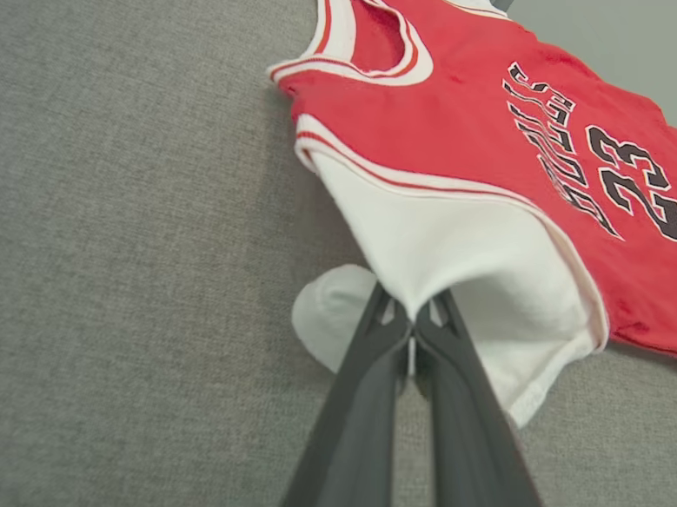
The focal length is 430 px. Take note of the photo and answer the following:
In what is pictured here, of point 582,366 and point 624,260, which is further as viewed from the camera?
point 624,260

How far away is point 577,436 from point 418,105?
6.57 inches

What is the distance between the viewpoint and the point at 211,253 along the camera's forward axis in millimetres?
148

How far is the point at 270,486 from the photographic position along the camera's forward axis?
12.5 cm

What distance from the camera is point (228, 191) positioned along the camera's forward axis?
0.16 meters

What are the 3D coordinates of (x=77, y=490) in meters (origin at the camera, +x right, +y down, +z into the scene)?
(-0.064, 0.059, 0.112)

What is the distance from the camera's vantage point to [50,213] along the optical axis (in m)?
0.14

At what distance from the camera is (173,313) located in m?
0.14

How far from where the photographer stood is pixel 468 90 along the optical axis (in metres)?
0.24

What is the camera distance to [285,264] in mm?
154

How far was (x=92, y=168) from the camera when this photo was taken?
0.487ft

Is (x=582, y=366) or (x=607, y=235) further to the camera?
(x=607, y=235)

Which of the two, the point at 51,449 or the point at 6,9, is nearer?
the point at 51,449

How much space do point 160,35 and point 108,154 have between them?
2.69 inches

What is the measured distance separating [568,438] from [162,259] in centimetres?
16.6

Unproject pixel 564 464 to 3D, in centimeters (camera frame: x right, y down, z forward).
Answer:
(8.8, 8.3, 15.6)

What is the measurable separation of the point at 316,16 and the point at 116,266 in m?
0.18

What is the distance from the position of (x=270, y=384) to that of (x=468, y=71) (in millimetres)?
223

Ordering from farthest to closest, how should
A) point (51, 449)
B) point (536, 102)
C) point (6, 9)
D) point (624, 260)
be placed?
point (536, 102), point (624, 260), point (6, 9), point (51, 449)

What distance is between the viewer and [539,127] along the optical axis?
0.26 m

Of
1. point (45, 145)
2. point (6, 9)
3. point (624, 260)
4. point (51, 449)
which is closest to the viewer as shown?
point (51, 449)

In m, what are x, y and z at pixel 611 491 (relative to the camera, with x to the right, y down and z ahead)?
(0.111, 0.098, 0.159)

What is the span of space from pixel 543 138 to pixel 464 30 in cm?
10.3
